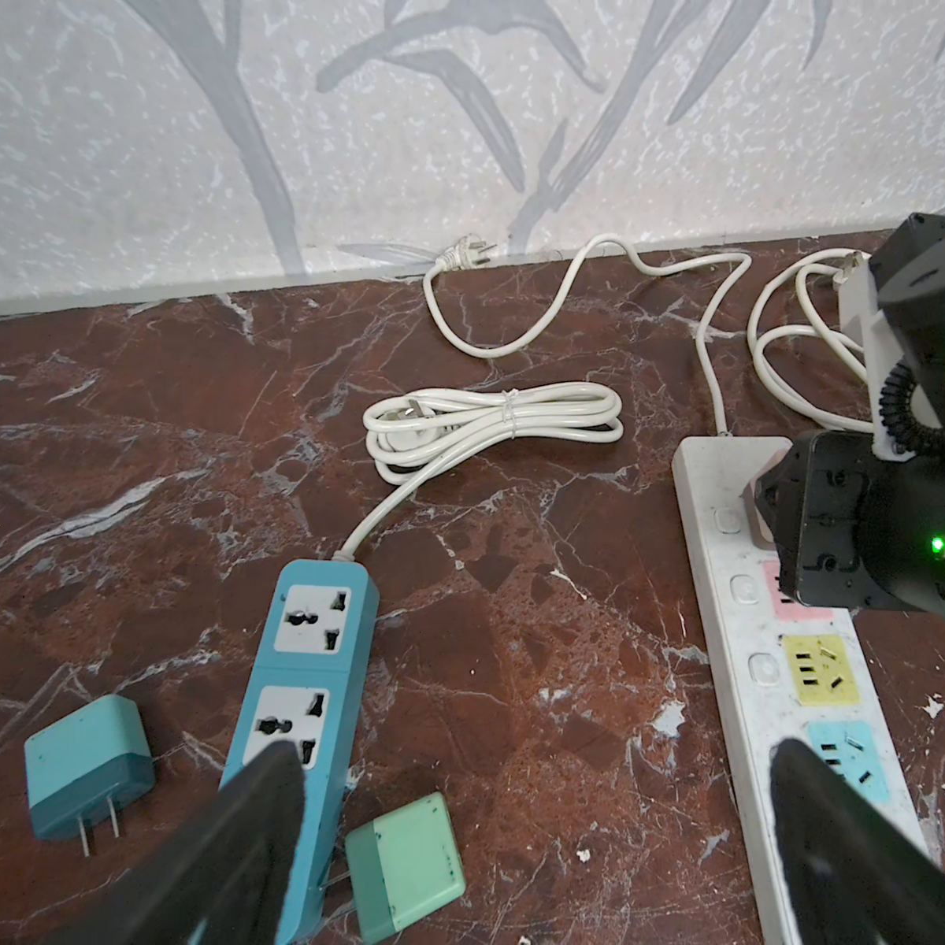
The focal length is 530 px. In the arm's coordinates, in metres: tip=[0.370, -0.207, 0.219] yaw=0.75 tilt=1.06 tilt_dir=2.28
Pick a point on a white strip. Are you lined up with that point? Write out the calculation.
White strip: at (758, 654)
Where the gripper would land, going straight down: (501, 828)
Offset right in the picture: about 0.136 m
Offset up in the picture: about 0.073 m
Picture right, in the arm's axes = (cos(yaw), sin(yaw)) = (cos(0.75), sin(0.75)) = (0.732, 0.682)
Picture up, in the arm's axes = (-sin(yaw), cos(yaw)) = (-0.682, 0.732)
Move = offset right * picture right + offset up * picture up = 0.136 * (0.732, 0.682) + 0.073 * (-0.682, 0.732) = (0.050, 0.146) m
Goal = tip + move = (0.370, -0.207) + (0.050, 0.146) = (0.420, -0.061) m
Distance to move = sqrt(0.050^2 + 0.146^2) = 0.154 m
Lined up (within 0.02 m)? 0.154 >= 0.02, so no
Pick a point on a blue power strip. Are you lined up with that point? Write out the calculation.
Blue power strip: at (308, 678)
Where the gripper would land, going straight down: (501, 828)
Offset right in the picture: about -0.101 m
Offset up in the picture: about 0.061 m
Picture right, in the arm's axes = (cos(yaw), sin(yaw)) = (cos(0.75), sin(0.75)) = (0.732, 0.682)
Picture up, in the arm's axes = (-sin(yaw), cos(yaw)) = (-0.682, 0.732)
Move = offset right * picture right + offset up * picture up = -0.101 * (0.732, 0.682) + 0.061 * (-0.682, 0.732) = (-0.116, -0.024) m
Goal = tip + move = (0.370, -0.207) + (-0.116, -0.024) = (0.254, -0.231) m
Distance to move = sqrt((-0.116)^2 + (-0.024)^2) = 0.118 m
Lined up (within 0.02 m)? 0.118 >= 0.02, so no
